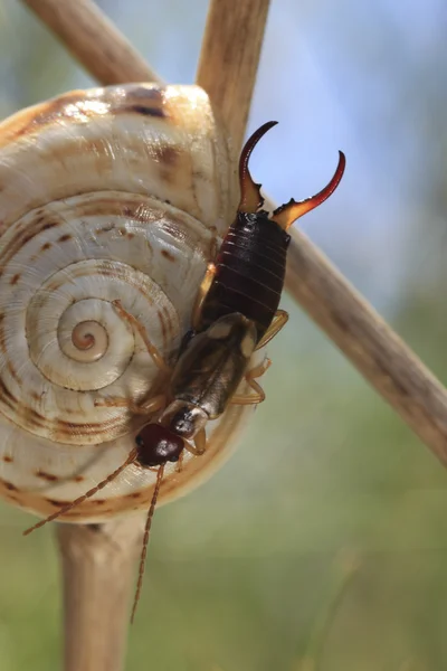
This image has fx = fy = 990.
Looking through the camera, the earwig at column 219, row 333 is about 1.7 in away.
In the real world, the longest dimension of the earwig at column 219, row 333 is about 0.9 in.
